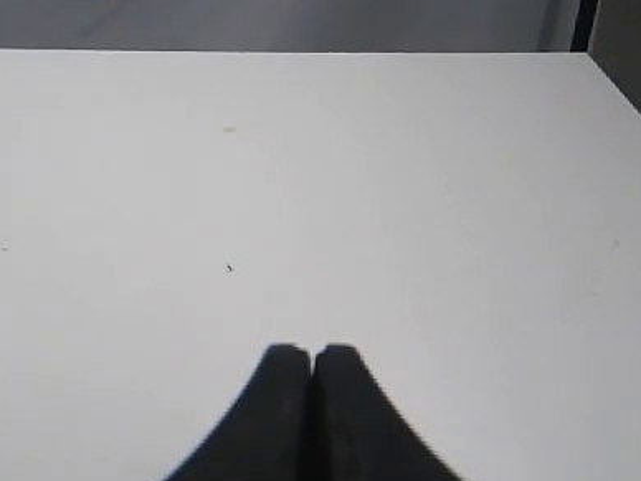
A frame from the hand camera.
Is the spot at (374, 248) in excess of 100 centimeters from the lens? No
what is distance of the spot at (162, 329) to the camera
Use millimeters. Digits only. 392
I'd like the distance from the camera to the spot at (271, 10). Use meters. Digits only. 1.173
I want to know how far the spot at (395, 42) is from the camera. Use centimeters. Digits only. 122.7
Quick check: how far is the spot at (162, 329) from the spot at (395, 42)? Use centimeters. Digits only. 92.2
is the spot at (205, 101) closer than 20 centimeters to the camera No
